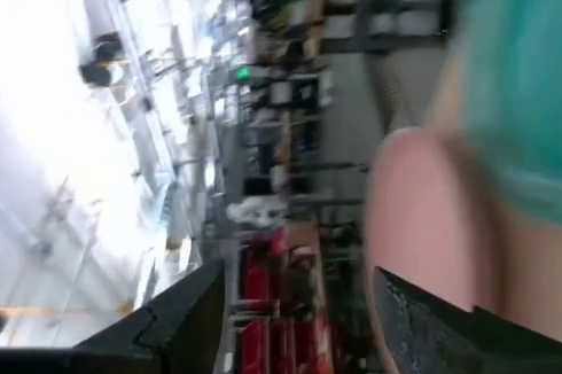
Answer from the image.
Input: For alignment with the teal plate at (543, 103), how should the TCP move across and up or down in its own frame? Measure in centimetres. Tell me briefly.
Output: Move 11.8 centimetres right and 4.2 centimetres up.
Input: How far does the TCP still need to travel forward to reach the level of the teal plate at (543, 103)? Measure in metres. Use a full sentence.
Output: The teal plate at (543, 103) lies ahead of the gripper tips, along the gripper axis, by 0.077 metres.
